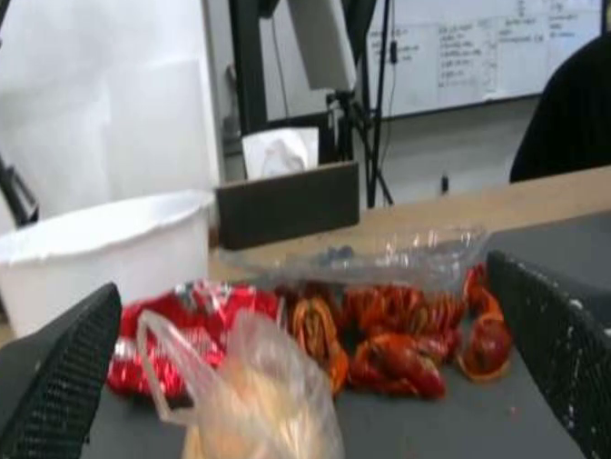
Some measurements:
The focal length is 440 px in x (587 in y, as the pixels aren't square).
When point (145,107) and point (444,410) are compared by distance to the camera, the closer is point (444,410).
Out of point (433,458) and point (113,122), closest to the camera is point (433,458).
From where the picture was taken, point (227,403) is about eighteen centimetres away.
